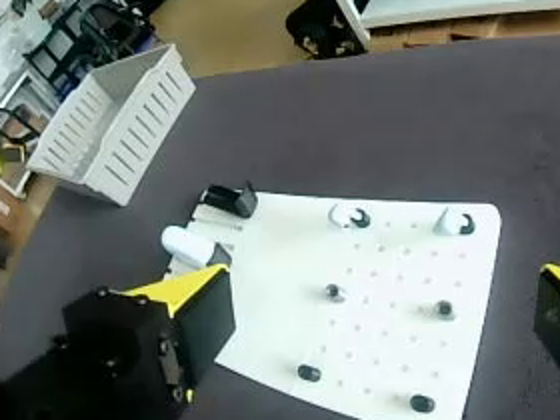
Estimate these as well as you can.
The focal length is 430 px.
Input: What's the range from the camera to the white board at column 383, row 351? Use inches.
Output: approximately 10.2 in
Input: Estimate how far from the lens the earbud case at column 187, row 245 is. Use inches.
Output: approximately 13.9 in
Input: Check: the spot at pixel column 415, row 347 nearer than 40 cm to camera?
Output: yes
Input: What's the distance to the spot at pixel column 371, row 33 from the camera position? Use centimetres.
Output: approximately 166.5 cm
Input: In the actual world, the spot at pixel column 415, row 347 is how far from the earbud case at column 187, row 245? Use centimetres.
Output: approximately 19.9 cm
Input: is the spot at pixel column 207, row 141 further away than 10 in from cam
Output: yes
